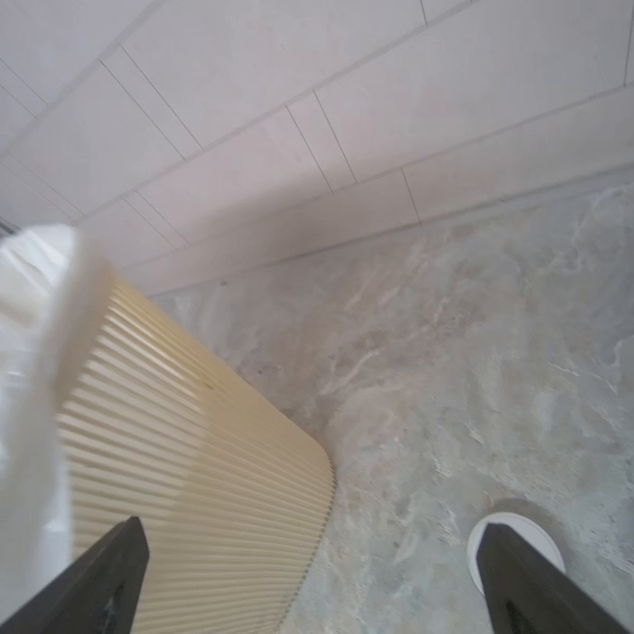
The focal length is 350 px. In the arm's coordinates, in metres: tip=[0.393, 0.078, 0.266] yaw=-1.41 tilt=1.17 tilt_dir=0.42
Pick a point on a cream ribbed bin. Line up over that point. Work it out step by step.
Cream ribbed bin: pixel (183, 452)
Where the gripper would land: (478, 591)
Gap right in the image ≈ -0.119 m
Gap up in the image ≈ 0.057 m
Image right, in the arm's axes = (cos(yaw), sin(yaw)) = (cos(-1.41), sin(-1.41)) = (0.160, -0.987)
Image up, in the arm's axes = (-sin(yaw), cos(yaw)) = (0.987, 0.160)
Move = gap right × image right + gap up × image up = -0.119 × (0.160, -0.987) + 0.057 × (0.987, 0.160) = (0.037, 0.127) m
Goal = tip + move = (0.393, 0.078) + (0.037, 0.127) = (0.430, 0.205) m
Length of the move = √(0.037² + 0.127²) = 0.132 m
Lined up before the move (within 0.02 m)? 0.132 ≥ 0.02, so no
